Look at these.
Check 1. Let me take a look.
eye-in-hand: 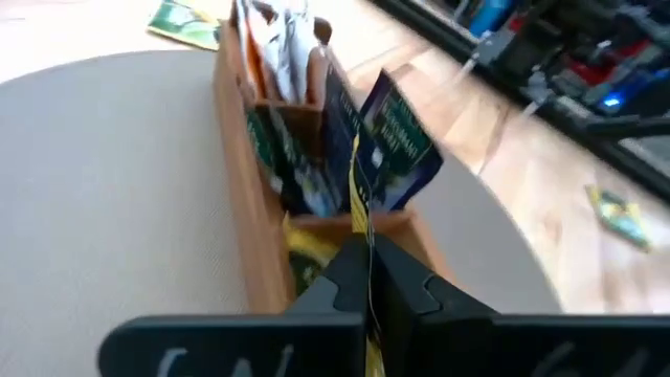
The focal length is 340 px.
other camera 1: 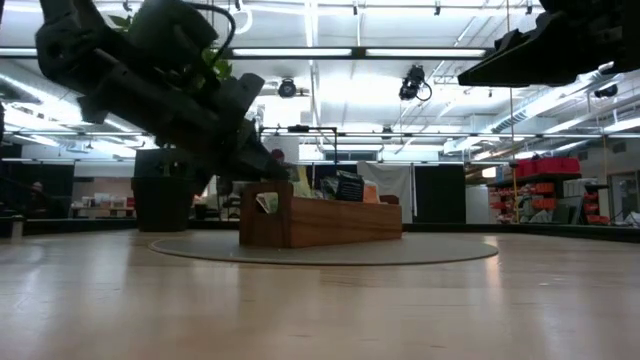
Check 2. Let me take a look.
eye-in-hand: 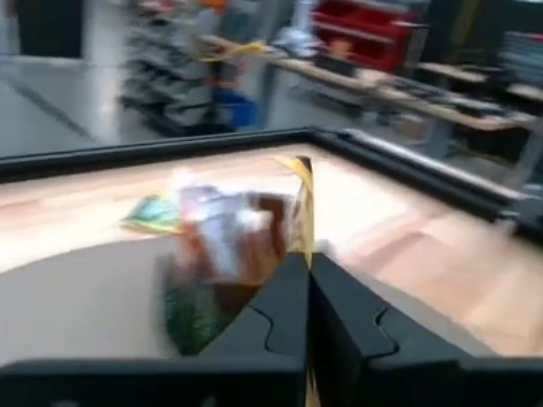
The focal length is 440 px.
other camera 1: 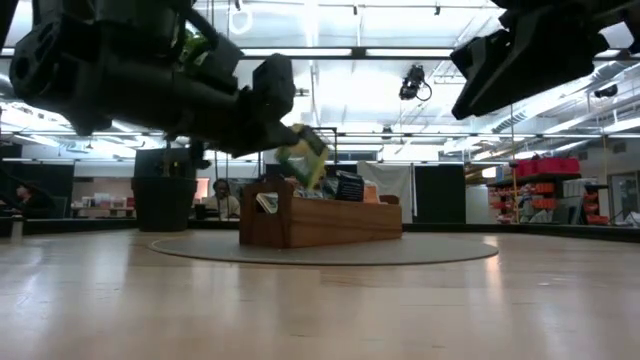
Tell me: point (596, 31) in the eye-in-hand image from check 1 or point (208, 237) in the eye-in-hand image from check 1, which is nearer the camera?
point (208, 237) in the eye-in-hand image from check 1

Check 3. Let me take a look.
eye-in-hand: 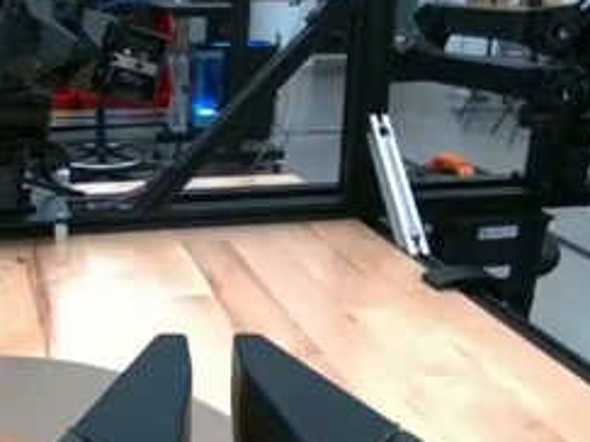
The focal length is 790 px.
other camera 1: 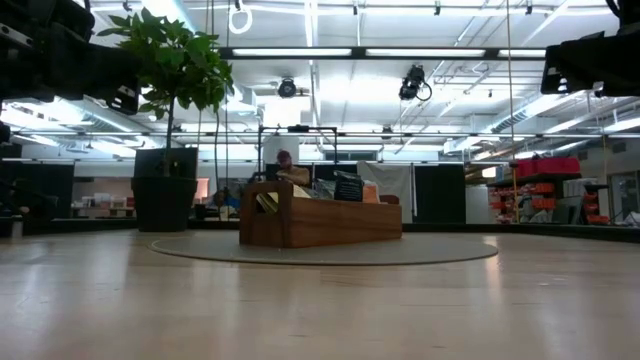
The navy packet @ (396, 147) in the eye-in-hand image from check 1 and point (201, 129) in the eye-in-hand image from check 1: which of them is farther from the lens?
point (201, 129) in the eye-in-hand image from check 1

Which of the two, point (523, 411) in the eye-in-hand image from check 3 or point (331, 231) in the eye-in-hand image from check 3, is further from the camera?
point (331, 231) in the eye-in-hand image from check 3

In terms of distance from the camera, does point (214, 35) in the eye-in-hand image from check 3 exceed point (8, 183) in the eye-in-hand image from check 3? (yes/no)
yes

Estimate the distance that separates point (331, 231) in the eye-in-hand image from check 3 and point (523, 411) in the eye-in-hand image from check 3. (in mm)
330

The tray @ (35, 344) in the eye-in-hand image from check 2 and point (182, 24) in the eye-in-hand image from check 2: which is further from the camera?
point (182, 24) in the eye-in-hand image from check 2

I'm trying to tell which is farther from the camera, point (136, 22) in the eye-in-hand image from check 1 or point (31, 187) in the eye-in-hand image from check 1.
point (136, 22) in the eye-in-hand image from check 1

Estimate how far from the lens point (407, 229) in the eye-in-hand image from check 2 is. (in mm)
460

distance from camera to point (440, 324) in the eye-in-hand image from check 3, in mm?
606

